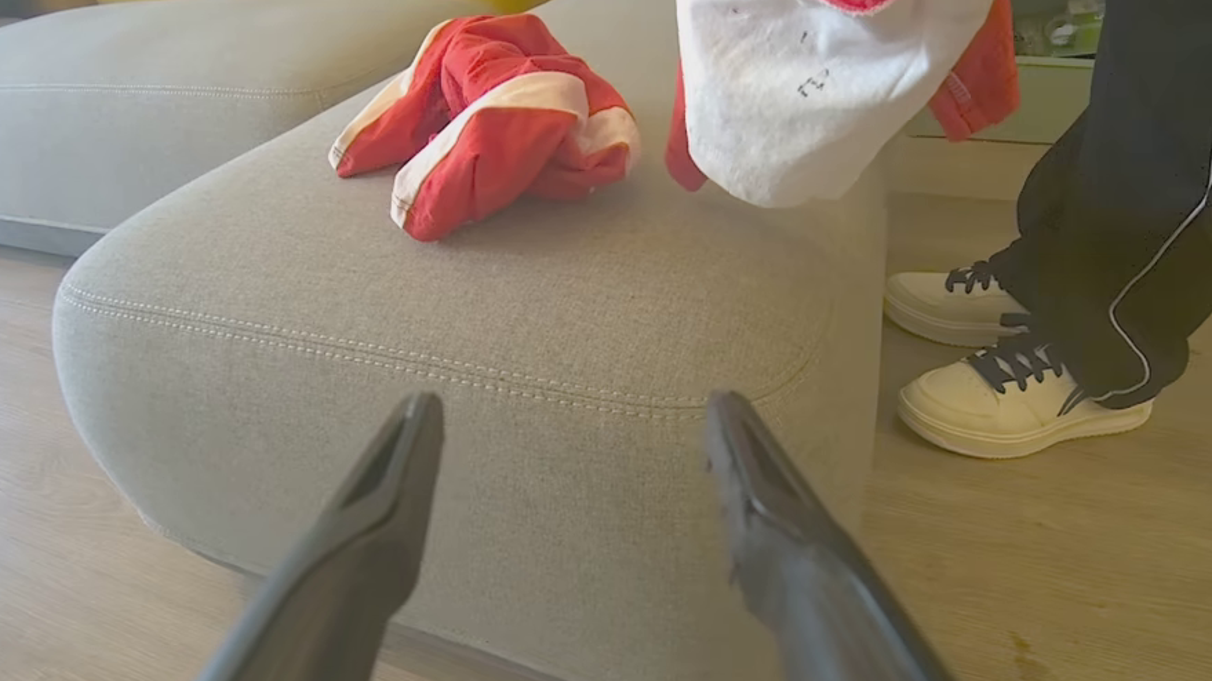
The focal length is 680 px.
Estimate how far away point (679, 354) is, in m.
0.338
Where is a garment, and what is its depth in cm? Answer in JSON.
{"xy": [502, 126], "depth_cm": 35.6}
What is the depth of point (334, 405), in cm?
38.3
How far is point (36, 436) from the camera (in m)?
0.854
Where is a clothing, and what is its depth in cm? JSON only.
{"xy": [1114, 270], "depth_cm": 61.8}
